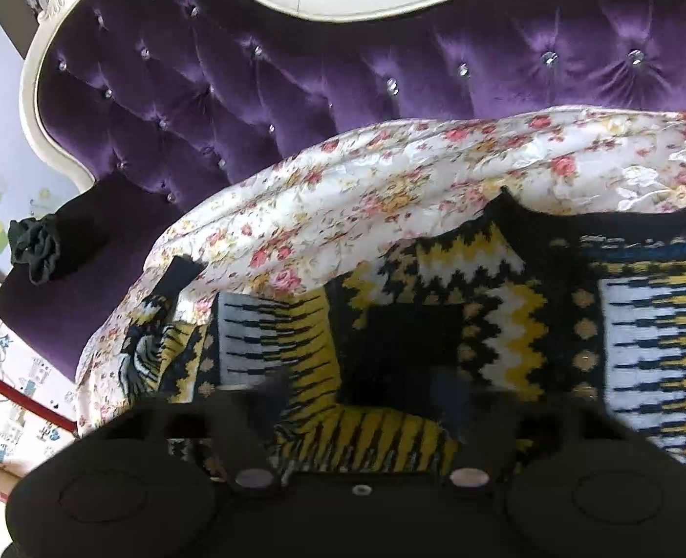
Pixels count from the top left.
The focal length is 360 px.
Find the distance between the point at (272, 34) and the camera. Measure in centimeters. The point at (272, 34) sits about 40.0 centimeters away.
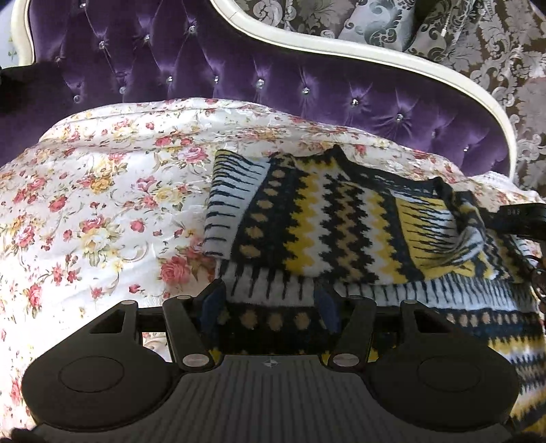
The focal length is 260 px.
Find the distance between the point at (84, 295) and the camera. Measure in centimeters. The point at (84, 295) sits about 14.8 centimeters away.
